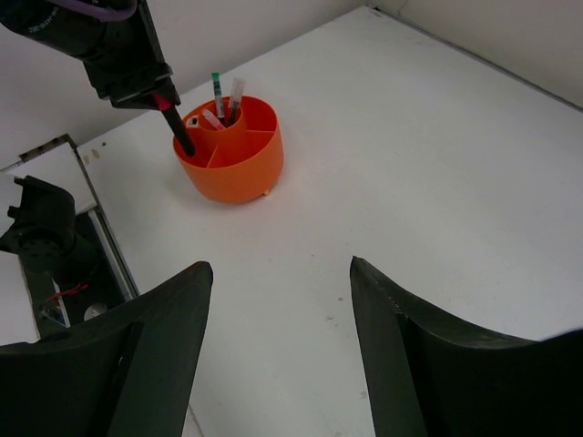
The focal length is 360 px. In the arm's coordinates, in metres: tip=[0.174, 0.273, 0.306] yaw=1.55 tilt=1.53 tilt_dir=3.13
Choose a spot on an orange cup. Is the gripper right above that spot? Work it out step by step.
Orange cup: at (235, 166)
Where the gripper would land: (323, 404)
Offset right in the picture ≈ -0.090 m
Offset up in the picture ≈ 0.255 m
Picture right, in the arm's axes = (cos(yaw), sin(yaw)) = (cos(1.55), sin(1.55)) = (0.021, 1.000)
Picture up, in the arm's axes = (-sin(yaw), cos(yaw)) = (-1.000, 0.021)
Move = offset right × picture right + offset up × picture up = -0.090 × (0.021, 1.000) + 0.255 × (-1.000, 0.021) = (-0.257, -0.085) m
New position = tip + move = (0.174, 0.273) + (-0.257, -0.085) = (-0.083, 0.188) m
Distance to move = √((-0.257)² + (-0.085)²) = 0.271 m
Lined up (within 0.02 m)? 0.271 ≥ 0.02, so no
